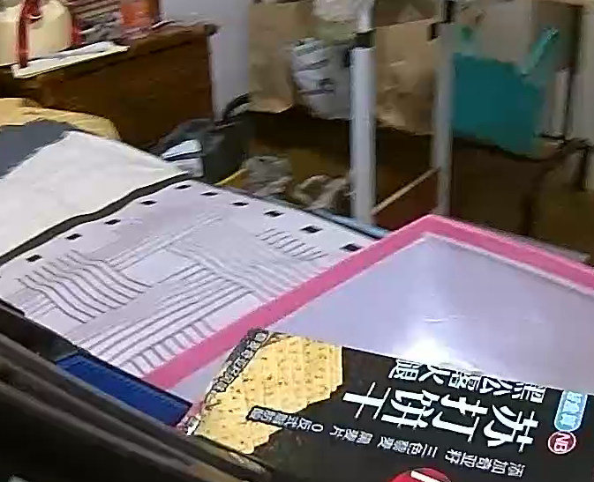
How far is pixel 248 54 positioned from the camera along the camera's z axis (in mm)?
1952

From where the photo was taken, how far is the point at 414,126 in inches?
62.50

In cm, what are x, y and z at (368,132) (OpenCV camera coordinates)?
(11.8, -18.7, 111.6)

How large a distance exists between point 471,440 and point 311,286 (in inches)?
10.35

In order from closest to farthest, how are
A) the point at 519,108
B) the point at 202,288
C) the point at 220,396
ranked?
the point at 220,396
the point at 202,288
the point at 519,108

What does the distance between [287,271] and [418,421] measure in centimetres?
45.2

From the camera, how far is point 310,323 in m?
0.40

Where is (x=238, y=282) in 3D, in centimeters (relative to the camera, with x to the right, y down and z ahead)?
(-5.1, 3.6, 58.0)

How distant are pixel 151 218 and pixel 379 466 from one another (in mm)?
630

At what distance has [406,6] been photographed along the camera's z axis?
1.55 m

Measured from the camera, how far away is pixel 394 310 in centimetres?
45.6

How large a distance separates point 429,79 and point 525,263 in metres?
1.21

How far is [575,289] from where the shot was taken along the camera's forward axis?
0.37 metres

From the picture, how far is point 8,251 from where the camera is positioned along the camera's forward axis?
27.59 inches

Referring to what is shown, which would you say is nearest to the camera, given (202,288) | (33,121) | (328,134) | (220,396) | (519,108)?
(220,396)

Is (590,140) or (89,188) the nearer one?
(89,188)

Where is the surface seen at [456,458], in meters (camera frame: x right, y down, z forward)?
(0.033, 0.045, 0.129)

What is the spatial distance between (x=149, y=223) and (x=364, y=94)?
1.663ft

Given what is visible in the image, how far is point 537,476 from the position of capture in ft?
0.40

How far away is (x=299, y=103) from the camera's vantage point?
1.84 metres

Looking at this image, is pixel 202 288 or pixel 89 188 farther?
pixel 89 188

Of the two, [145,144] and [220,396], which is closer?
[220,396]

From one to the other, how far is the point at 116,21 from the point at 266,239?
902 millimetres
